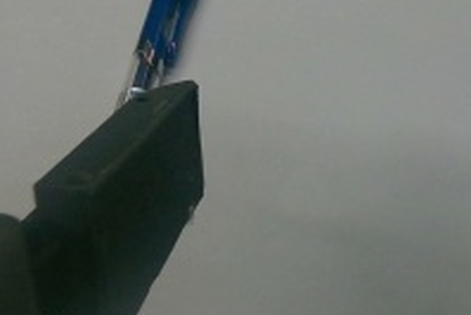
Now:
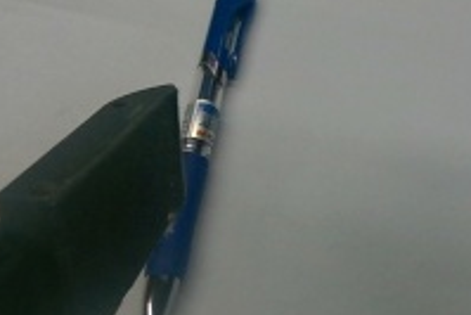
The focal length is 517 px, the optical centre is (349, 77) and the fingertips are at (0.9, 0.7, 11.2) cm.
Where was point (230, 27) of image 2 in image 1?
[170, 13]
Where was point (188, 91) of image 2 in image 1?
[121, 79]
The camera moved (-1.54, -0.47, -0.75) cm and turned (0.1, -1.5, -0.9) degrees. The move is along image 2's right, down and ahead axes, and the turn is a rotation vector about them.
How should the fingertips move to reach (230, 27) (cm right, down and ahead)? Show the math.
Same point in image 1: (170, 13)
Lens distortion: small
With the camera's turn undone = (170, 13) rotated by (-0.1, 1.5, 0.9) degrees = (186, 12)
Disparity in x = 186 − 230 = -44 px
Pixels from centre = 186 − 349 = -163 px
Depth = (focal length × move right − pixels from centre × move ahead) ÷ disparity = (517 × (-1.54) − (-163) × (-0.75)) ÷ (-44) = (-796.18 − 122.25) ÷ (-44) = -918.43 ÷ (-44) = 20.9 cm
Right of the camera = (x − centre x) × depth ÷ focal length = (230 − 349) × 20.9 ÷ 517 = -4.8 cm
Down from the camera = (y − centre y) × depth ÷ focal length = (27 − 77) × 20.9 ÷ 517 = -2.0 cm
Offset = (right, down, depth) − fingertips = (-4.8, -2.0, 20.9) − (0.9, 0.7, 11.2) = (-5.7, -2.7, 9.7) cm
Is that point where the fingertips would close? no
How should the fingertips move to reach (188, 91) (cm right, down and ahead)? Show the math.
Same point in image 1: (121, 79)
Lens distortion: small
With the camera's turn undone = (121, 79) rotated by (-0.1, 1.5, 0.9) degrees = (137, 76)
Disparity in x = 137 − 188 = -51 px
Pixels from centre = 137 − 349 = -212 px
Depth = (focal length × move right − pixels from centre × move ahead) ÷ disparity = (517 × (-1.54) − (-212) × (-0.75)) ÷ (-51) = (-796.18 − 159) ÷ (-51) = -955.18 ÷ (-51) = 18.7 cm
Right of the camera = (x − centre x) × depth ÷ focal length = (188 − 349) × 18.7 ÷ 517 = -5.8 cm
Down from the camera = (y − centre y) × depth ÷ focal length = (91 − 77) × 18.7 ÷ 517 = 0.5 cm
Offset = (right, down, depth) − fingertips = (-5.8, 0.5, 18.7) − (0.9, 0.7, 11.2) = (-6.7, -0.2, 7.5) cm
Is that point where the fingertips would close? no
